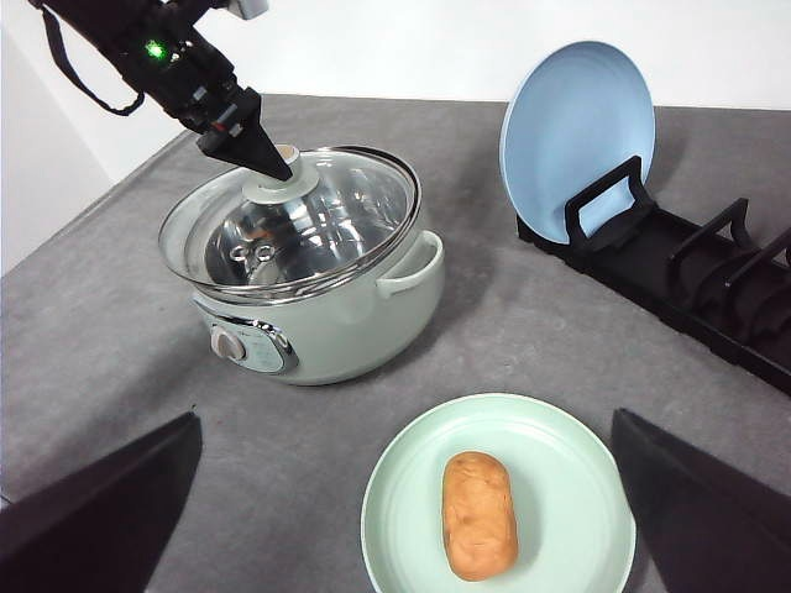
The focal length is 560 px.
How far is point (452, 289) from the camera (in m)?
0.618
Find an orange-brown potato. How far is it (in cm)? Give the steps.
Location: (478, 521)
Edges: (443, 518), (513, 512)
Size in pixels = sqrt((513 - 443)^2 + (518 - 512)^2) = 70 px
Actual size ≈ 4.9 cm
Distance = focal length * actual size / size in pixels = 560 * 4.9 / 70 = 39.2 cm
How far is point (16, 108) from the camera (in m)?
1.352
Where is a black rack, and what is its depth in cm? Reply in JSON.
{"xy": [671, 272], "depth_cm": 50.0}
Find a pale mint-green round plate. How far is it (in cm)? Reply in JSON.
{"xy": [575, 524], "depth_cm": 41.3}
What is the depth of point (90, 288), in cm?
77.3
